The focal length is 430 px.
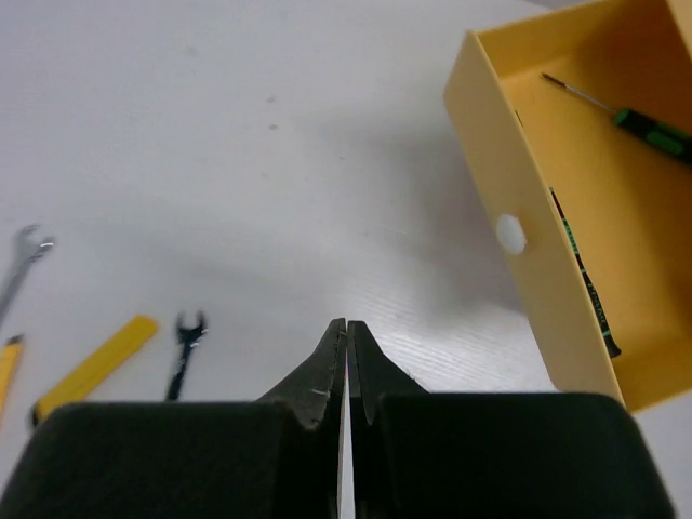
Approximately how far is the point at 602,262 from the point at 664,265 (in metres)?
0.034

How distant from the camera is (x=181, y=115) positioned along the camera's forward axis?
39.3 cm

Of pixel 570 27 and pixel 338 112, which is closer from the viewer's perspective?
pixel 570 27

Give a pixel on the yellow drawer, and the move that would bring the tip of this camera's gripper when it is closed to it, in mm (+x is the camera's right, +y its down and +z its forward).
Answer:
(492, 162), offset (79, -77, 81)

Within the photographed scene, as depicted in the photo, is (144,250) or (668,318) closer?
(668,318)

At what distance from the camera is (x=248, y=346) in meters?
0.373

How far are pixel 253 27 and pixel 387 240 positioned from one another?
243 millimetres

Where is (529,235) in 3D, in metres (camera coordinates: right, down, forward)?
(0.090, -0.014, 0.215)

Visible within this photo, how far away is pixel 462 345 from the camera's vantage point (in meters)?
0.384

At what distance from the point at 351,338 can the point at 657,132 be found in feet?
0.714

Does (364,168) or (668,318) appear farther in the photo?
(364,168)

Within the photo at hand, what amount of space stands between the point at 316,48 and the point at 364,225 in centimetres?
18.0

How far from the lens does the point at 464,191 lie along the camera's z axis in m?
0.401

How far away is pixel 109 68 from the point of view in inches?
15.50

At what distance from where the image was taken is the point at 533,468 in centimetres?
3.1

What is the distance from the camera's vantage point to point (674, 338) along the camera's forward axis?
232 mm

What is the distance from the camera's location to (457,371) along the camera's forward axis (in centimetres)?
38.1

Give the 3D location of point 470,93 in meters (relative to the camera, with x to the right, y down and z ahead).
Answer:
(0.065, -0.091, 0.229)
